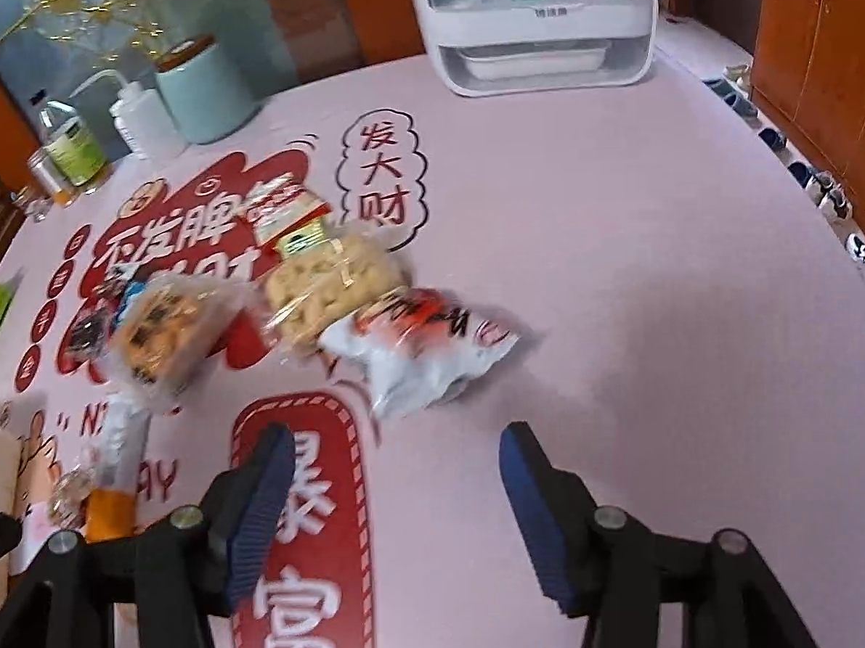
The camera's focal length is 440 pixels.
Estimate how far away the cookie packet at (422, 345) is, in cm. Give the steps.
Real size ≈ 6.7 cm
Opposite edges: (384, 297), (460, 393)
Apparent size = √((460 − 384)² + (393 − 297)²) = 122 px
Depth = focal length × real size / apparent size = 440 × 6.7 / 122 = 24.2 cm
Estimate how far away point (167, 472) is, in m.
0.28
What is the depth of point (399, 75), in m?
0.51
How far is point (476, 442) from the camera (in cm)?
24.4
